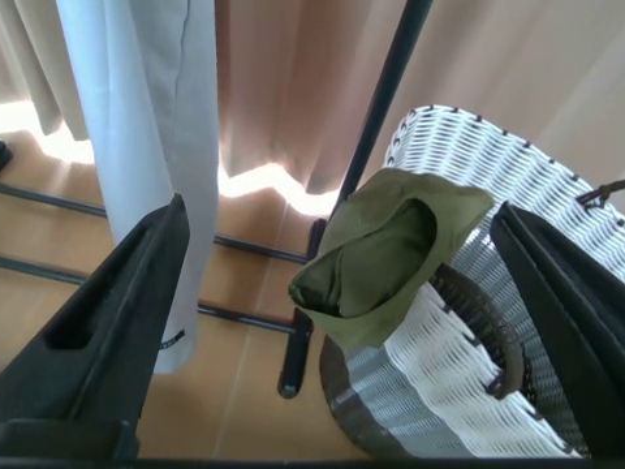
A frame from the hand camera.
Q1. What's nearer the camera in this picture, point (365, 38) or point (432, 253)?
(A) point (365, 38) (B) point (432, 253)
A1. B

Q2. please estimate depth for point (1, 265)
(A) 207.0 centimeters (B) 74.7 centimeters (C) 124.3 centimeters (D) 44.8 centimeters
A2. B

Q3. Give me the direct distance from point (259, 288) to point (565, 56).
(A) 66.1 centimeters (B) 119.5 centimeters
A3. A

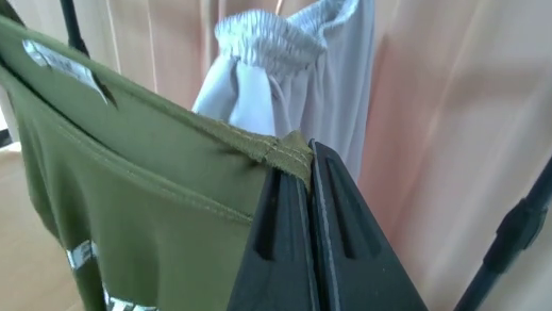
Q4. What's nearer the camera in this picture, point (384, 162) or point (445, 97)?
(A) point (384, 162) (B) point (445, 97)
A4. B

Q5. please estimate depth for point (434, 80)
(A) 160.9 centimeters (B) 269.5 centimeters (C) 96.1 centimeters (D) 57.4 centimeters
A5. D

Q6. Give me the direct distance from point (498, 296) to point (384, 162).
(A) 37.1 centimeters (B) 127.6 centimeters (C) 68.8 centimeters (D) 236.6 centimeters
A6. A

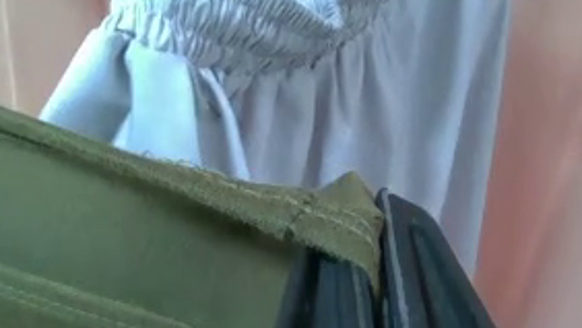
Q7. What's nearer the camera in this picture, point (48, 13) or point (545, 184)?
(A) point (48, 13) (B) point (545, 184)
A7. B

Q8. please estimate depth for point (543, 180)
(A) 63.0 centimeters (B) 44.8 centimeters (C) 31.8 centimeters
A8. A

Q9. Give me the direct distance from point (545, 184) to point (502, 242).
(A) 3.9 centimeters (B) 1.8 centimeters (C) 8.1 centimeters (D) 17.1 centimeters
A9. C

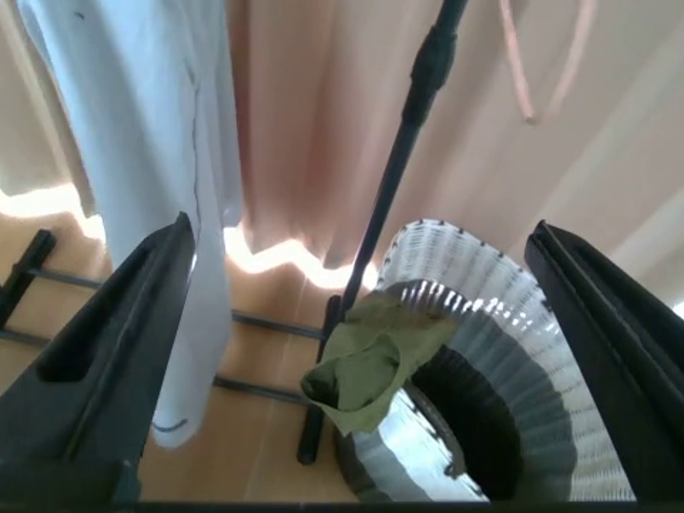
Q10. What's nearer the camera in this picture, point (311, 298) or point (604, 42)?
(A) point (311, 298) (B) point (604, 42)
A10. B

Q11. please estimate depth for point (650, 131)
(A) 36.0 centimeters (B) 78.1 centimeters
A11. B

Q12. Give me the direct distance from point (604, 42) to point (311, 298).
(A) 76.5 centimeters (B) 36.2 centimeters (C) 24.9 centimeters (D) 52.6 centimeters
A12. A

